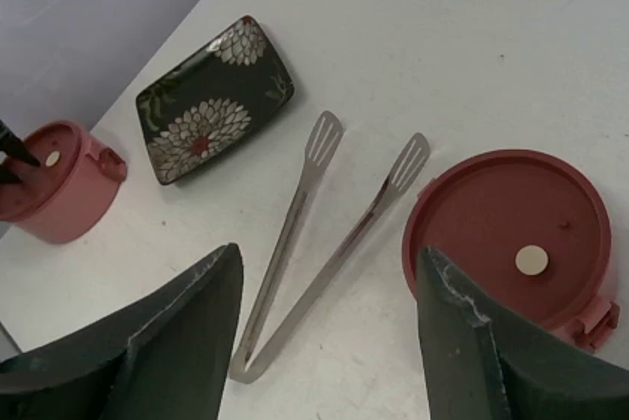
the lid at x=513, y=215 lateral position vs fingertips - 12.0 cm to the right
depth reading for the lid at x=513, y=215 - 42.0 cm
